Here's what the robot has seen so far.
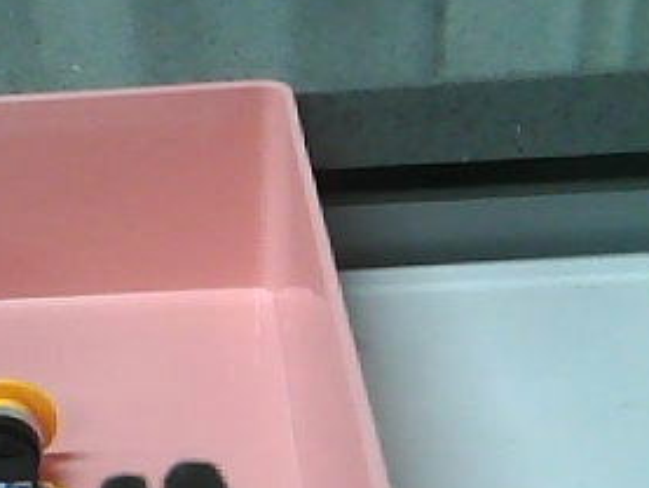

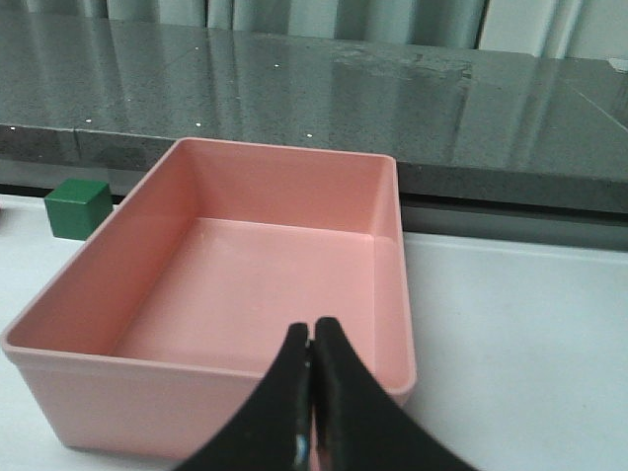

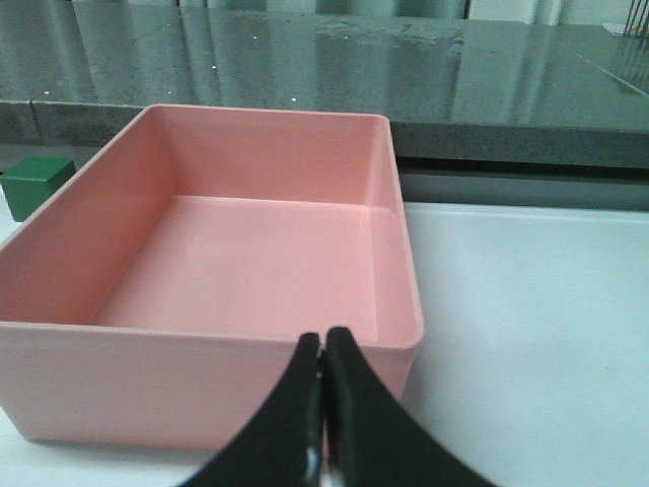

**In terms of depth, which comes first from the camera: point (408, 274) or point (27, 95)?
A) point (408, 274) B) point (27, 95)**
A) point (408, 274)

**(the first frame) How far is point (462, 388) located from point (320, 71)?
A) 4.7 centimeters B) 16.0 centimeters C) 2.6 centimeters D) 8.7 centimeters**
B) 16.0 centimeters

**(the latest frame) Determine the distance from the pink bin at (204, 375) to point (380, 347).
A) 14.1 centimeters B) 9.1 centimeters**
B) 9.1 centimeters

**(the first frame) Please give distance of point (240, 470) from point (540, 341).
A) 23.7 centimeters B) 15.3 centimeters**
B) 15.3 centimeters

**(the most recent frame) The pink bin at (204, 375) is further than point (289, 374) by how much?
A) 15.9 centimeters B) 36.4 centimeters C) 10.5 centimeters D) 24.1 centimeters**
A) 15.9 centimeters

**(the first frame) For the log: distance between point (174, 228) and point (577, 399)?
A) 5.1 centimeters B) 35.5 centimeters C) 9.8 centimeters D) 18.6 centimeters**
D) 18.6 centimeters

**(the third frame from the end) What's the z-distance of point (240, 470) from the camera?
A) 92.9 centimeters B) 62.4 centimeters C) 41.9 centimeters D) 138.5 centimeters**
C) 41.9 centimeters

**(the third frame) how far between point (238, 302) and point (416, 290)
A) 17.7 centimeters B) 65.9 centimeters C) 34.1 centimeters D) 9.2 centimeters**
A) 17.7 centimeters

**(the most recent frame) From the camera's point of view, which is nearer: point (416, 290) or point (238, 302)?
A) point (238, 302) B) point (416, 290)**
B) point (416, 290)

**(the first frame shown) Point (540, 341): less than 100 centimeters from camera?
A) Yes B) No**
A) Yes

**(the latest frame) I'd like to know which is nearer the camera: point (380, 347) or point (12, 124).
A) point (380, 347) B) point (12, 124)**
A) point (380, 347)

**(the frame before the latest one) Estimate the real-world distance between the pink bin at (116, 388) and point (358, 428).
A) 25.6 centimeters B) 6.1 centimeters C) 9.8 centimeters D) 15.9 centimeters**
A) 25.6 centimeters

